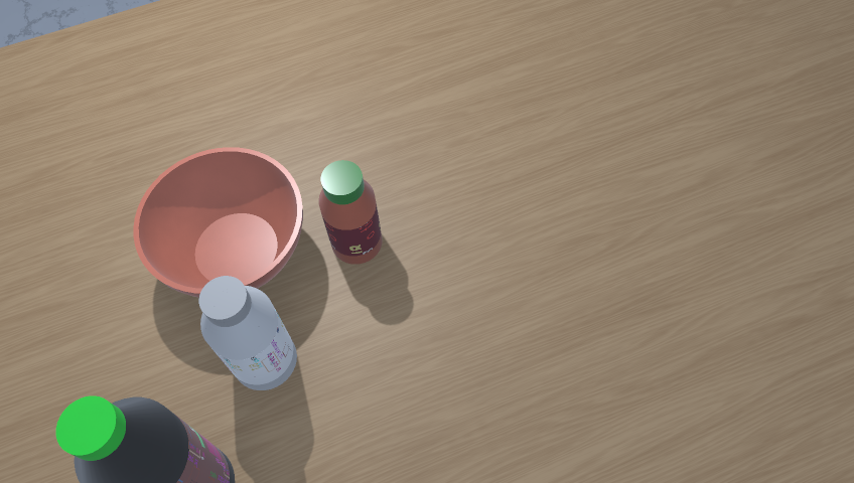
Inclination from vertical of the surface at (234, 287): 90 deg
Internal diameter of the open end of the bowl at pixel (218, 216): 12.0 centimeters
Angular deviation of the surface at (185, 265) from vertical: 37 deg
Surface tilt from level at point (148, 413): 64 deg
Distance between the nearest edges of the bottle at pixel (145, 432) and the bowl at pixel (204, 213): 9.3 centimeters
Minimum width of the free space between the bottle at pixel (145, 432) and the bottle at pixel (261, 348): 4.8 centimeters
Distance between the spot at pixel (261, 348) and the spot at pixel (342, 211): 11.5 centimeters
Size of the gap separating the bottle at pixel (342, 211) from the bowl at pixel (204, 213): 1.3 centimeters
